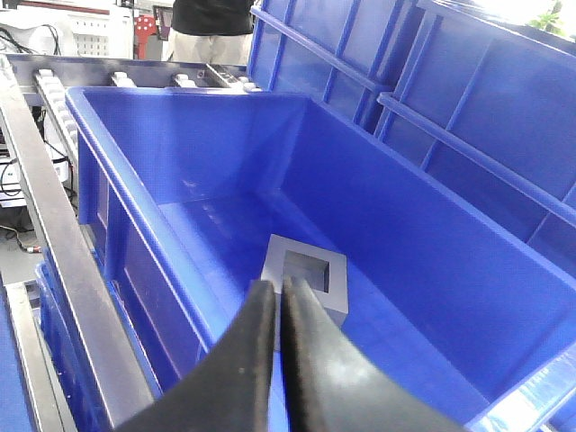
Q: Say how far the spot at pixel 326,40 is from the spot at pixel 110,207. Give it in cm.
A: 63.2 cm
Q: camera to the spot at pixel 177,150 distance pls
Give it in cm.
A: 58.3 cm
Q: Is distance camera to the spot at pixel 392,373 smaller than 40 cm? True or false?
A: false
